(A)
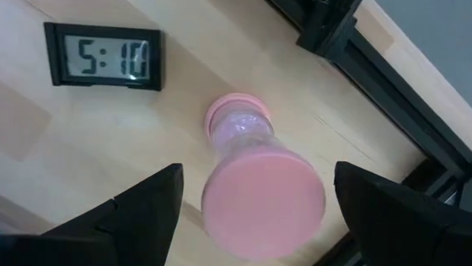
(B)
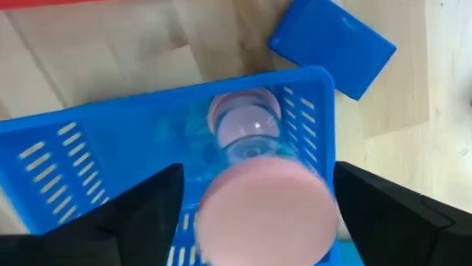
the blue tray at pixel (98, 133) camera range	0.176 meters
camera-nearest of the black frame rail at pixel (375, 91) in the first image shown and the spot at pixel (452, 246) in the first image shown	the spot at pixel (452, 246) in the first image shown
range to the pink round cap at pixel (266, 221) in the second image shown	0.085 meters
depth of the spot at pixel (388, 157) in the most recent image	0.192 meters
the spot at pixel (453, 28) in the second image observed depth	0.157 meters
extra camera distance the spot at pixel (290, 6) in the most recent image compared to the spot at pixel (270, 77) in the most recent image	0.030 meters
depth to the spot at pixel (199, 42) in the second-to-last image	0.171 meters
